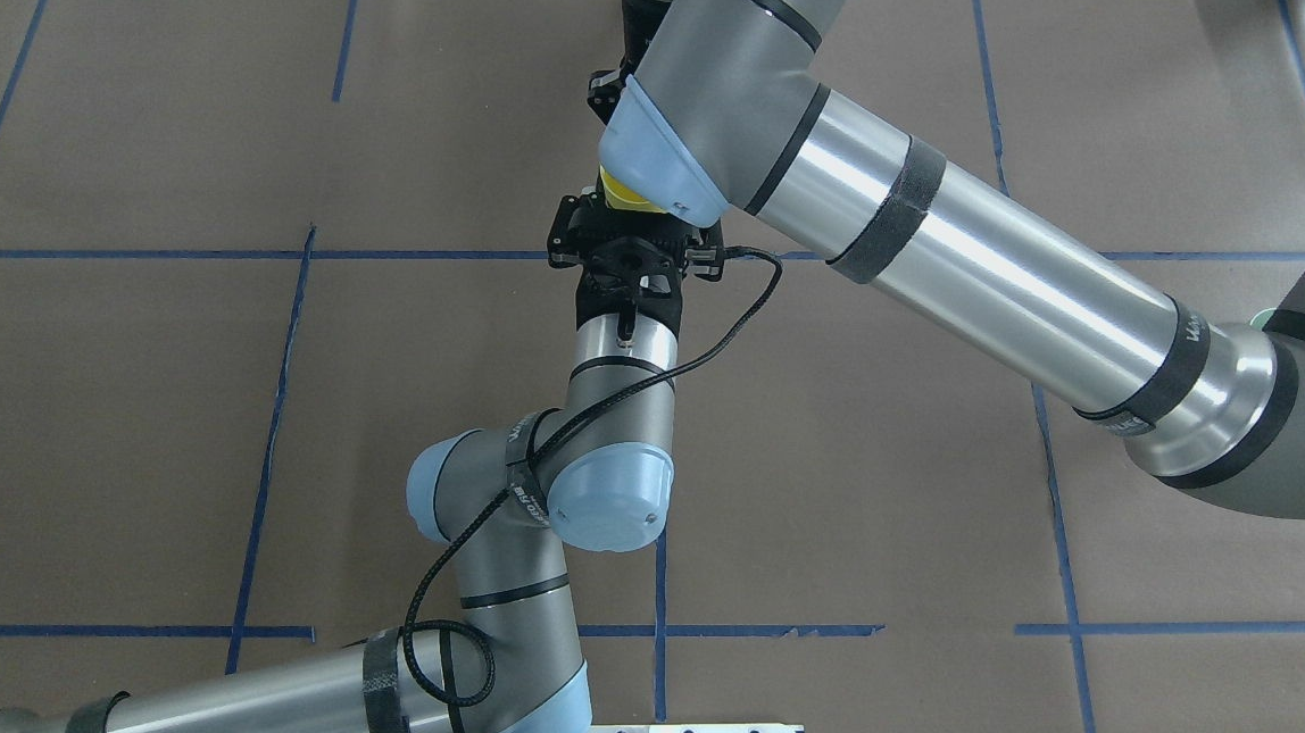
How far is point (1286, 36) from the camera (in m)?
1.02
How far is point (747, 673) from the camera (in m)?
0.74
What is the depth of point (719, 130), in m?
0.38
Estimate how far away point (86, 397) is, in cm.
82.8
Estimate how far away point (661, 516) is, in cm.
49.8
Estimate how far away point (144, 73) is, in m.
0.98
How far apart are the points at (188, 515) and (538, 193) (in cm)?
49.4
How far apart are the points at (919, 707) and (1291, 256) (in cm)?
66.4
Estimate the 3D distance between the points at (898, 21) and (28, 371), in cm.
108.2
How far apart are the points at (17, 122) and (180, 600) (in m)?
0.62
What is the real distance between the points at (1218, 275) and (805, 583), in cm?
58.7
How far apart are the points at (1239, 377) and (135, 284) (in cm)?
101.4
